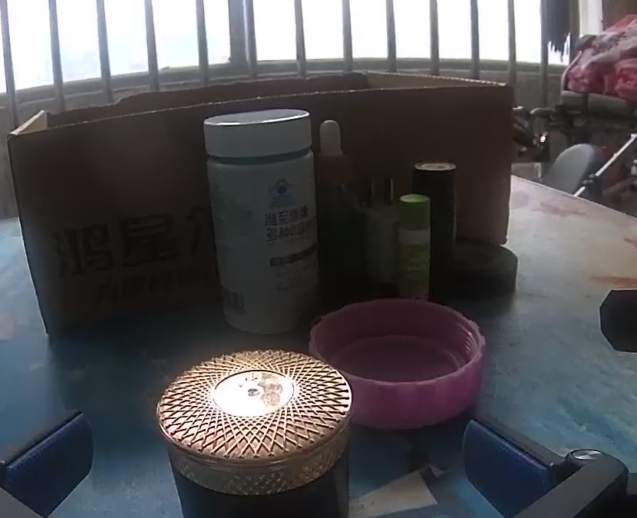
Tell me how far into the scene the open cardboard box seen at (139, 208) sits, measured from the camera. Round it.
12 inches.
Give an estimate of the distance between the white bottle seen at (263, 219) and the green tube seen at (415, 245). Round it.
3 inches.
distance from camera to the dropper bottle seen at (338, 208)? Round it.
12 inches.
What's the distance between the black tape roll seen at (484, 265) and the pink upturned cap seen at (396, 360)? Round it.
5 inches.
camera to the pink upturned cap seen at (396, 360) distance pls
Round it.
11 inches.
